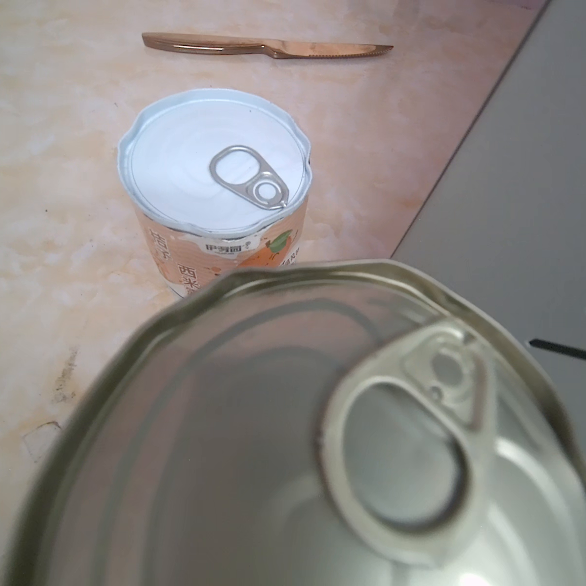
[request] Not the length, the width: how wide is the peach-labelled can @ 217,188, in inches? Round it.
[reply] 3in.
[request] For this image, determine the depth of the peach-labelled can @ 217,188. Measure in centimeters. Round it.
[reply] 12cm.
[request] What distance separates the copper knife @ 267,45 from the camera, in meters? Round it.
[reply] 0.28m.
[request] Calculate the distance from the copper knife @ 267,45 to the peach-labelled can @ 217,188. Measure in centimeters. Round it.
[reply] 21cm.
